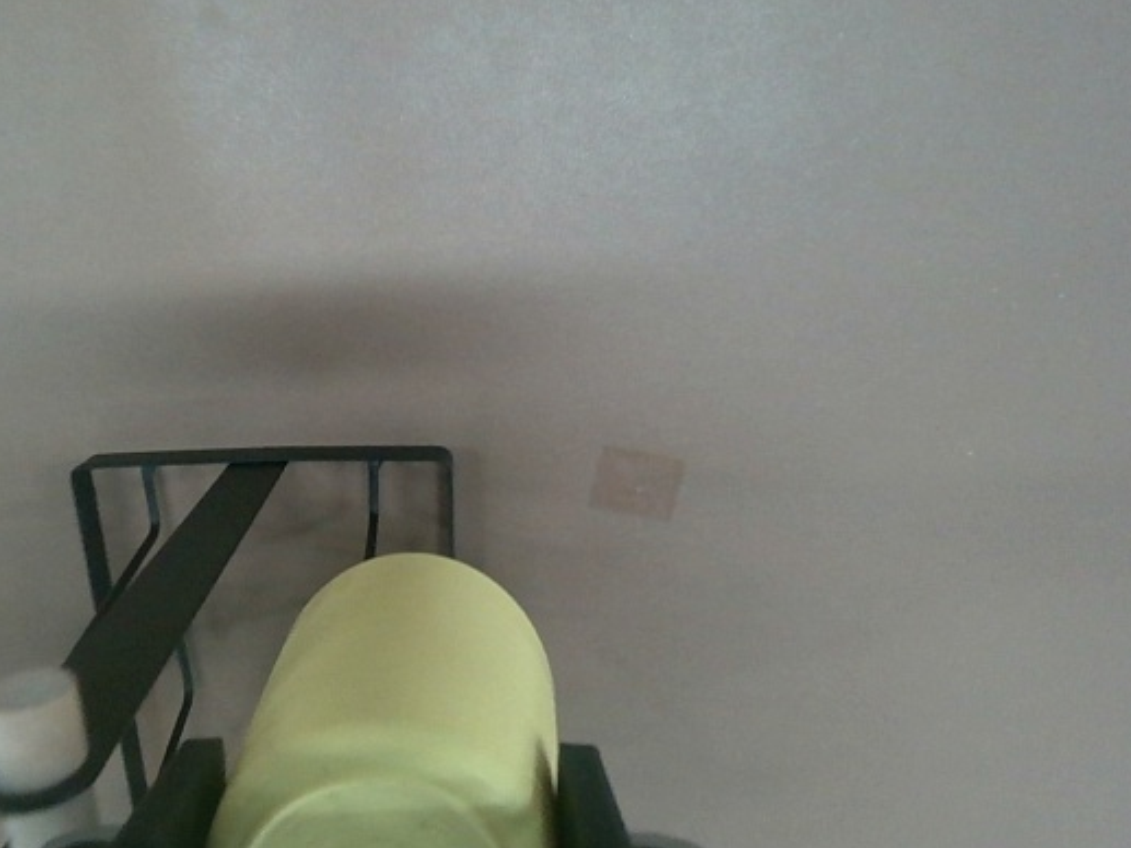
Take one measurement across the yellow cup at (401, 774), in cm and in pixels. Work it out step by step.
True size: about 5.4 cm
Edge pixels: (235, 774), (556, 774)
Apparent size = 556 - 235 = 321 px
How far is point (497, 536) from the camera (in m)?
0.304
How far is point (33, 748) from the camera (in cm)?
12.9
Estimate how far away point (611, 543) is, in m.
0.304
